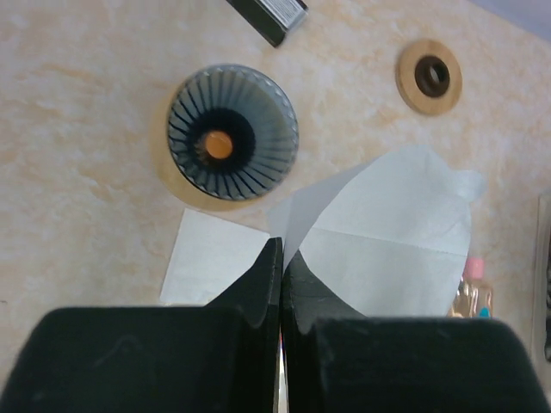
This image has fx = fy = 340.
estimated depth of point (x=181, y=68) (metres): 0.417
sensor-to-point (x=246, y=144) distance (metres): 0.289
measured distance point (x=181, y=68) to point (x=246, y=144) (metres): 0.199
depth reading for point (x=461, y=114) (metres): 0.553
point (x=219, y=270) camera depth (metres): 0.422
